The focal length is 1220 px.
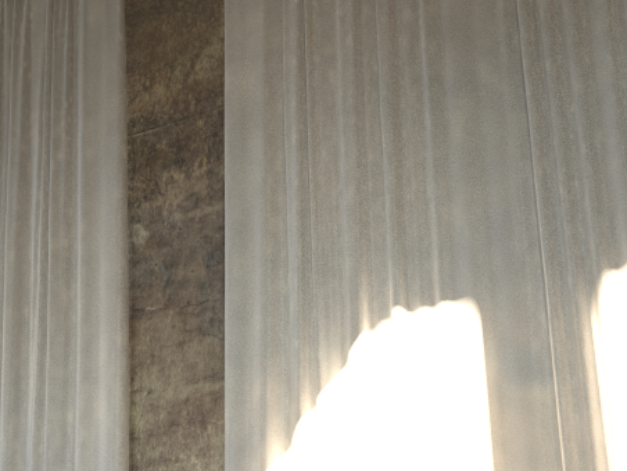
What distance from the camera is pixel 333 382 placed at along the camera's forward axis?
29.4 ft

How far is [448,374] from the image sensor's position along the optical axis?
8.55 m

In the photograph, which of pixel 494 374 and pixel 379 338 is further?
pixel 379 338

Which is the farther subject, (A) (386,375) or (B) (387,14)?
(B) (387,14)

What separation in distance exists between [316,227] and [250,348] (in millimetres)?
1069

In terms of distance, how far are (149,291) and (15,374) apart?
1.39 metres

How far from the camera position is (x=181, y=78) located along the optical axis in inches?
432

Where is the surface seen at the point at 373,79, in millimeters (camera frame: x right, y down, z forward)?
(474, -1216, 9859)

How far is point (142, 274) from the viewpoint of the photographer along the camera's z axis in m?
10.4

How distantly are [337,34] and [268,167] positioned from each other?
4.03 feet

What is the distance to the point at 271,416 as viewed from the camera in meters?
9.08

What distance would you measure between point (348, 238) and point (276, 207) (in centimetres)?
80

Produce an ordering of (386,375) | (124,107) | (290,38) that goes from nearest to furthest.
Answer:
(386,375) < (290,38) < (124,107)

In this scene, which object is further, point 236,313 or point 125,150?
point 125,150

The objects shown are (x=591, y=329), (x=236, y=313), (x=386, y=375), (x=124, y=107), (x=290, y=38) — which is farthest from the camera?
(x=124, y=107)

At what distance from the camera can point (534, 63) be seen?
9.18 m

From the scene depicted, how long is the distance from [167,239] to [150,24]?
2.22 meters

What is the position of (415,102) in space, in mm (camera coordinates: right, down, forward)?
(781, -1011, 9563)

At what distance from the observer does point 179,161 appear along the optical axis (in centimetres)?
1064

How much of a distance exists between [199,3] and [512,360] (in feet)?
15.5

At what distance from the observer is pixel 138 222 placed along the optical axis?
34.8 feet

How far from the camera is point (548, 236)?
338 inches

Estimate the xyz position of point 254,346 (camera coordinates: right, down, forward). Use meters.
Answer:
(-0.46, 0.86, 9.39)
